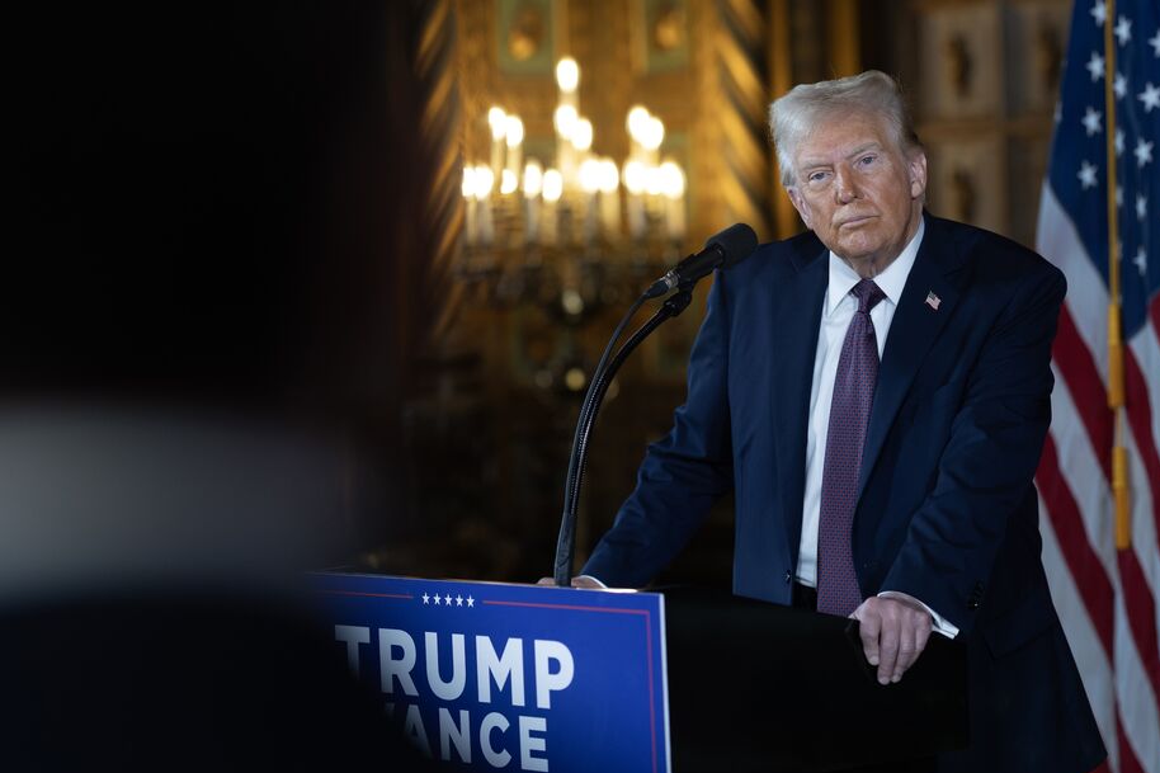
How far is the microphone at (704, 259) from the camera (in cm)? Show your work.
Edge pixels: (643, 298), (755, 231)
Actual size across the view ≈ 14.2 cm
Size in the image = √((755 − 643)² + (298 − 231)²) = 131 px
Focal length ≈ 5280 px
Distance = focal length × actual size / size in the image = 5280 × 14.2 / 131 = 572.3 cm
